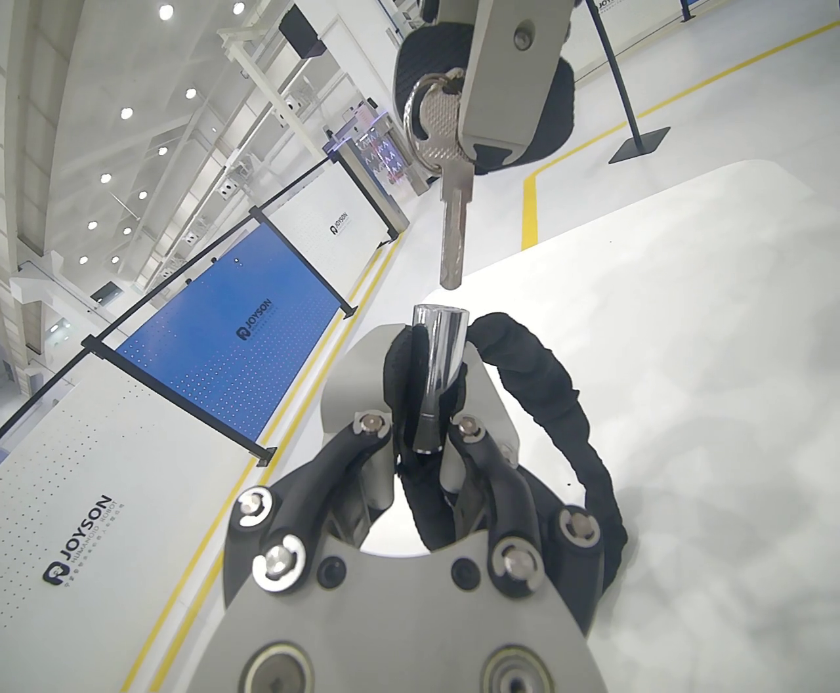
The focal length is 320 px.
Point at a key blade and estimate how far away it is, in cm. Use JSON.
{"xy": [453, 230], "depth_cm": 9.8}
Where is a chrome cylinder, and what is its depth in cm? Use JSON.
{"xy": [439, 369], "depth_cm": 10.7}
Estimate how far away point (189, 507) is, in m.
1.804
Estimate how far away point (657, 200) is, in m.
0.454
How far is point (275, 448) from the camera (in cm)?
208.1
